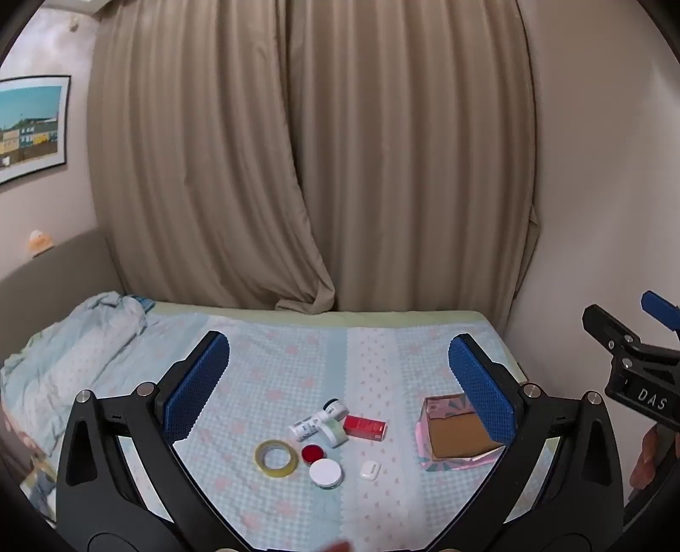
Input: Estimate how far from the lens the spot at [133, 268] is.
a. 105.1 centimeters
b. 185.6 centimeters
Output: a
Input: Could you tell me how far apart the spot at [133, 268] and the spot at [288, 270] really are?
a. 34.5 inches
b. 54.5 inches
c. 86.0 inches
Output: a
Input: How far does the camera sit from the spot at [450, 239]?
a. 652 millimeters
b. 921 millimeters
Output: b
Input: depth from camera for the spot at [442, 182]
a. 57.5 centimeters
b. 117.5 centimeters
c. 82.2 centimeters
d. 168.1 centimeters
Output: c
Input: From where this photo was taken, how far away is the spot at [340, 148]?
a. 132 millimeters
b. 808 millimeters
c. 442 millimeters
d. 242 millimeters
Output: b
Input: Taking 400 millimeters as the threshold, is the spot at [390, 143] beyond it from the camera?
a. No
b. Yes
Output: b
